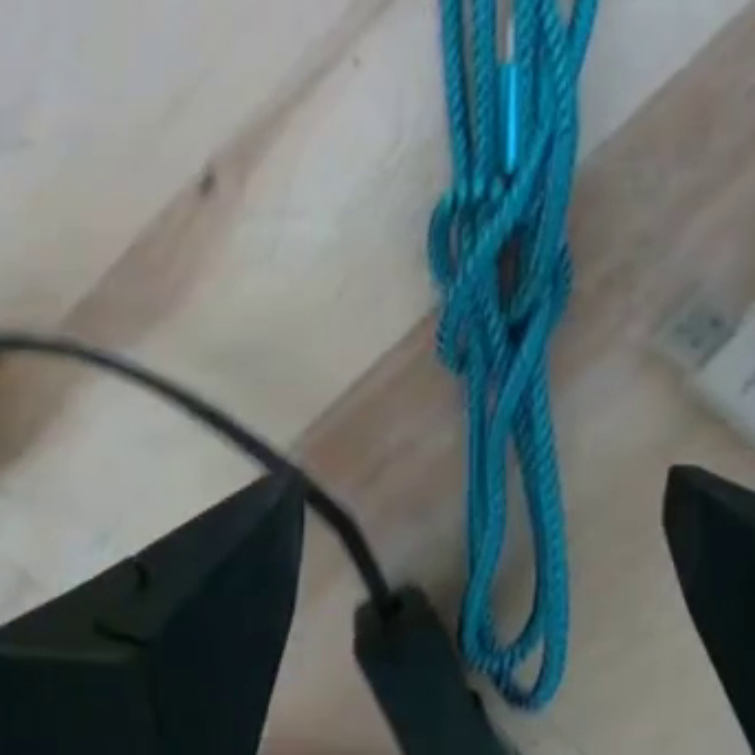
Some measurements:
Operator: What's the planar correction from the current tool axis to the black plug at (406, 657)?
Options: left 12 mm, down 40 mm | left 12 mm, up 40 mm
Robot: left 12 mm, down 40 mm
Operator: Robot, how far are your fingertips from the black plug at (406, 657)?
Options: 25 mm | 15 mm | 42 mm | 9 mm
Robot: 42 mm
